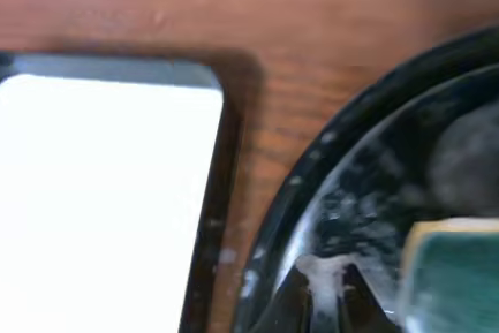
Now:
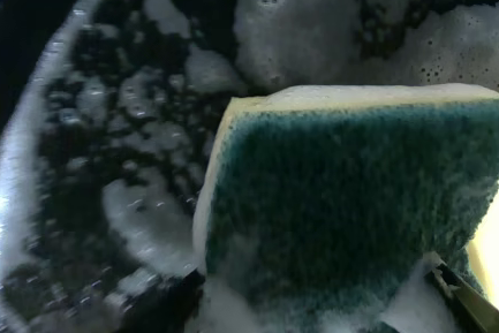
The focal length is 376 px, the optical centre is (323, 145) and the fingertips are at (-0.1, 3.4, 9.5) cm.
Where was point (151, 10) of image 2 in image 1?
[383, 160]
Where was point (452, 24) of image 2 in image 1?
out of view
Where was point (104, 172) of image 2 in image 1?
[347, 246]
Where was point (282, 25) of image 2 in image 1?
[456, 172]
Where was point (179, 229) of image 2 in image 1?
[387, 286]
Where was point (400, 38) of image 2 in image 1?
out of view
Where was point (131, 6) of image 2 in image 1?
[372, 157]
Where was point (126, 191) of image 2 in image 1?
[359, 259]
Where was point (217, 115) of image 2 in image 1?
[412, 220]
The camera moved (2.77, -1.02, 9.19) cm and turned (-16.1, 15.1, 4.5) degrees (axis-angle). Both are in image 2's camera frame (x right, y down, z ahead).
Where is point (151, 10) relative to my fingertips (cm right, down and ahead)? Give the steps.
Same point in image 1: (383, 160)
Lens distortion: small
Without the rotation = (383, 160) rotated by (16.1, -15.1, -4.5) degrees = (280, 51)
Disparity in x = 280 − 151 = 129 px
Pixels from centre = 280 − 323 = -43 px
Depth = (focal length × move right − pixels from centre × move ahead) ÷ disparity = (376 × 2.77 − (-43) × 9.19) ÷ 129 = (1041.52 − (-395.17)) ÷ 129 = 1436.69 ÷ 129 = 11.1 cm
Right of the camera = (x − centre x) × depth ÷ focal length = (151 − 323) × 11.1 ÷ 376 = -5.1 cm
Down from the camera = (y − centre y) × depth ÷ focal length = (10 − 145) × 11.1 ÷ 376 = -4.0 cm
From the fingertips = (right, down, depth) − fingertips = (-5.1, -4.0, 11.1) − (-0.1, 3.4, 9.5) = (-5.0, -7.4, 1.6) cm
Would closing now pinch that exact spot? no
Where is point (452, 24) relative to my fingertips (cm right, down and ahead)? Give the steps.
Same point in image 1: out of view, so can't triangulate
Estimated depth ≈ 11.7 cm
Right of the camera = (x − centre x) × depth ÷ focal length = (452 − 323) × 11.7 ÷ 376 = 4.0 cm
Down from the camera = (y − centre y) × depth ÷ focal length = (24 − 145) × 11.7 ÷ 376 = -3.8 cm
From the fingertips = (right, down, depth) − fingertips = (4.0, -3.8, 11.7) − (-0.1, 3.4, 9.5) = (4.1, -7.2, 2.2) cm
Would closing now pinch that exact spot? no
